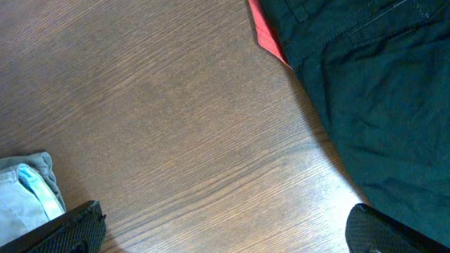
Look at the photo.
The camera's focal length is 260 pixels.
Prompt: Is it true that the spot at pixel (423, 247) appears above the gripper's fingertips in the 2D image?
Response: No.

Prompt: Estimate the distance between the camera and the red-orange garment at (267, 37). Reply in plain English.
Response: 11.6 in from the camera.

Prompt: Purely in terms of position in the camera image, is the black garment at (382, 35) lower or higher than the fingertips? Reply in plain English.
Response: In the camera image, the black garment at (382, 35) appears higher than the fingertips.

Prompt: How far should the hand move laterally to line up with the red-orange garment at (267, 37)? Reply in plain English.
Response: Roughly 1.8 in to the right.

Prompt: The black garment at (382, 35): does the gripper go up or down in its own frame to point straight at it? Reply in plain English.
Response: It's up in the gripper's frame.

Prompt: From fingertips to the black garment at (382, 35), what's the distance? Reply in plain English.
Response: 10.0 in.

